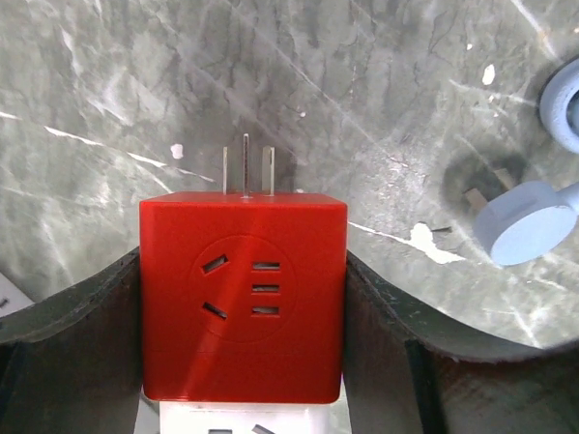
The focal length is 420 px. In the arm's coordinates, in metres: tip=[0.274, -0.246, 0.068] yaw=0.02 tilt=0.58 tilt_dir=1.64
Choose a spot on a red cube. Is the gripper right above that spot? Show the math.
Red cube: pixel (244, 337)
Going straight down, the gripper lands at: (248, 253)
Offset right in the picture ≈ 0.002 m
Offset up in the picture ≈ -0.005 m
Picture right, in the arm's axes = (cos(yaw), sin(yaw)) = (cos(0.02), sin(0.02)) = (1.000, 0.020)
Picture up, in the arm's axes = (-sin(yaw), cos(yaw)) = (-0.020, 1.000)
Move = offset right · picture right + offset up · picture up = 0.002 · (1.000, 0.020) + (-0.005) · (-0.020, 1.000) = (0.002, -0.005) m
Goal = tip + move = (0.274, -0.246) + (0.002, -0.005) = (0.276, -0.251) m
Distance to move = √(0.002² + (-0.005)²) = 0.005 m
Lined up (within 0.02 m)? 0.005 < 0.02, so yes
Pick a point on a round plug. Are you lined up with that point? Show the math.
Round plug: pixel (524, 223)
Going straight down, the gripper lands at: (248, 253)
Offset right in the picture ≈ 0.108 m
Offset up in the picture ≈ 0.006 m
Picture right, in the arm's axes = (cos(yaw), sin(yaw)) = (cos(0.02), sin(0.02)) = (1.000, 0.020)
Picture up, in the arm's axes = (-sin(yaw), cos(yaw)) = (-0.020, 1.000)
Move = offset right · picture right + offset up · picture up = 0.108 · (1.000, 0.020) + 0.006 · (-0.020, 1.000) = (0.108, 0.008) m
Goal = tip + move = (0.274, -0.246) + (0.108, 0.008) = (0.382, -0.238) m
Distance to move = √(0.108² + 0.008²) = 0.108 m
Lined up (within 0.02 m)? 0.108 ≥ 0.02, so no
